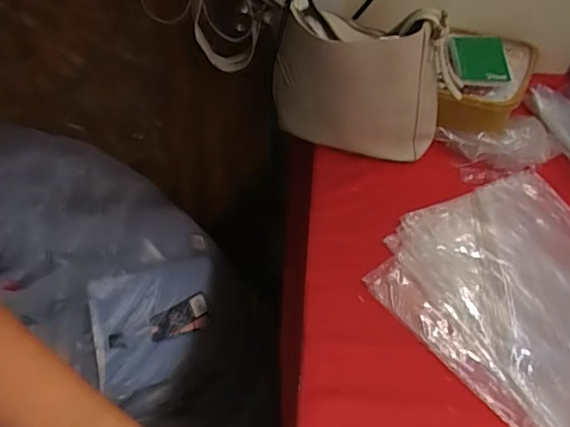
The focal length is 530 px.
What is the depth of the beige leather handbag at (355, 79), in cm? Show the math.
Endpoints: (273, 87), (437, 87)
Real size ≈ 22.9 cm
Apparent size = 437 − 273 = 164 px
Distance from the camera = focal length × real size / apparent size = 530 × 22.9 / 164 = 74.0 cm
